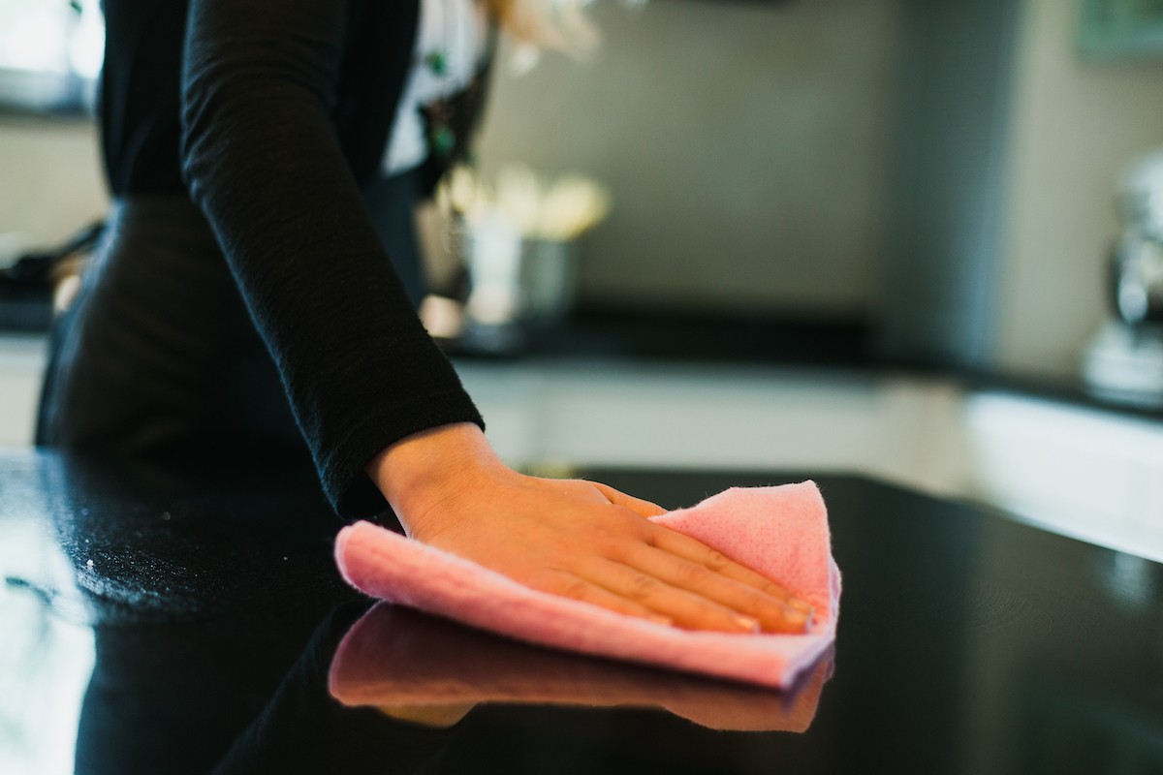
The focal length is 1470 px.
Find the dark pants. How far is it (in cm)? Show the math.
Pixel: (179, 338)
Edge pixels: (36, 429), (413, 202)
Span in pixels = sqrt((413 - 36)**2 + (429 - 202)**2) = 440 px
Actual span ~ 30.6 cm
Depth = focal length * actual span / span in pixels = 1470 * 30.6 / 440 = 102.2 cm
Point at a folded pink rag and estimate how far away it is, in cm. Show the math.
Pixel: (600, 631)
Edge pixels: (349, 582), (837, 586)
Span in pixels = sqrt((837 - 349)**2 + (586 - 582)**2) = 488 px
Actual span ~ 18.0 cm
Depth = focal length * actual span / span in pixels = 1470 * 18.0 / 488 = 54.2 cm
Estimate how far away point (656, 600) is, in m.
0.546
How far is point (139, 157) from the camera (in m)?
0.999
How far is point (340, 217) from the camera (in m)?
0.669
